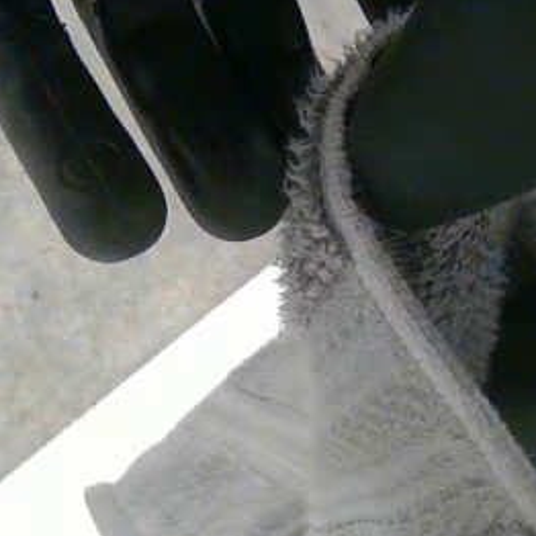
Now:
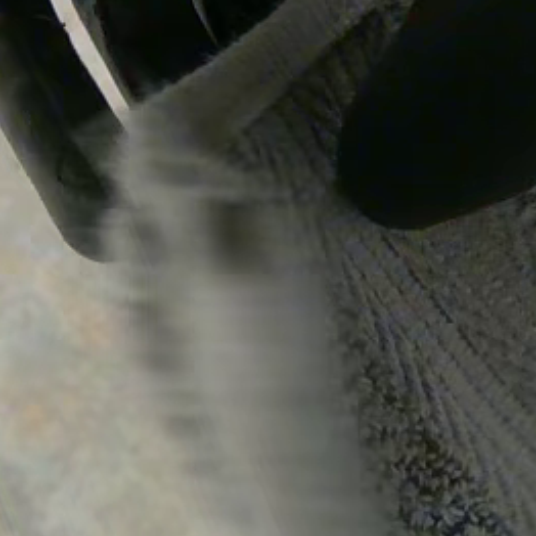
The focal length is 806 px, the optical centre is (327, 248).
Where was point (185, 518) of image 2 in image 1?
out of view
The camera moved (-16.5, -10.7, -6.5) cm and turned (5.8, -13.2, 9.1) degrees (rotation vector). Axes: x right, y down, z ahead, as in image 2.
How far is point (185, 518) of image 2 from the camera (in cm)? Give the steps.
Match in image 1: out of view, so can't triangulate
Depth by eye ≈ 69.6 cm
